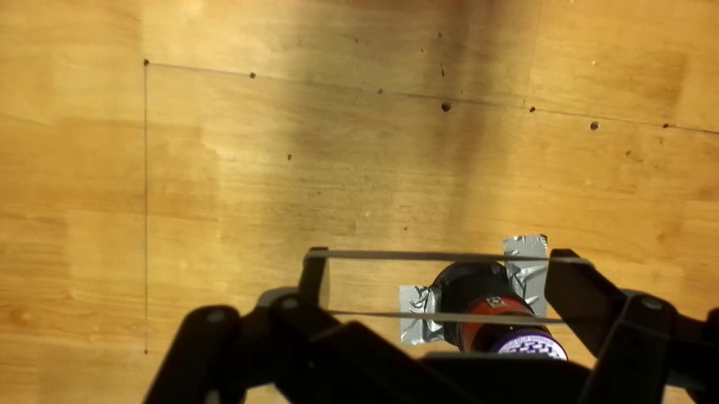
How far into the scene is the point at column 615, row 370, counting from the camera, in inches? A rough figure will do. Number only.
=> 3
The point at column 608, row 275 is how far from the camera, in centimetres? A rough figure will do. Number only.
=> 46
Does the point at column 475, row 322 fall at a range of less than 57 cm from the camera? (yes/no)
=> Yes
